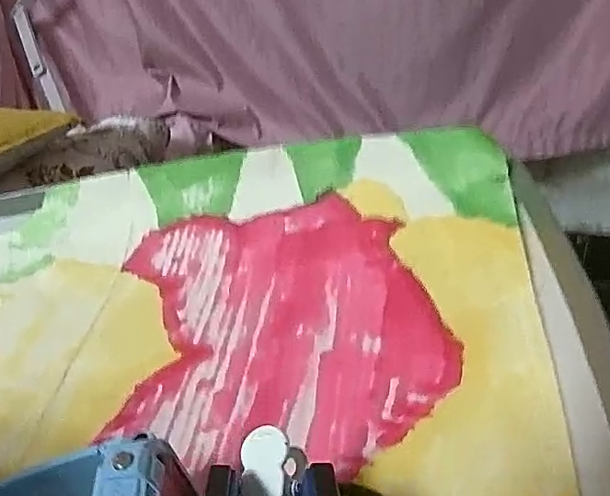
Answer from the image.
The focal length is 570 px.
1. Estimate how far from the lens the spot at column 540, row 433 is.
about 15.4 cm
2. How far is the spot at column 290, row 211 to the spot at column 231, row 259?
about 3.6 cm
3. From the camera, how far is the spot at column 604, row 411?
about 13.4 cm
4. Tell me the distance between the camera and the spot at column 524, row 98.
about 108.9 cm
5. How far from the camera would you say the spot at column 560, row 168 is?
about 118.1 cm
6. Find the depth of the spot at column 290, row 211.
about 26.2 cm
7. Ranking the spot at column 292, row 327 and the spot at column 231, row 259 by distance from the camera, which comes out farther?
the spot at column 231, row 259
8. Measure the straight-line distance from the spot at column 540, row 433 to the spot at column 292, row 327.
about 10.0 cm
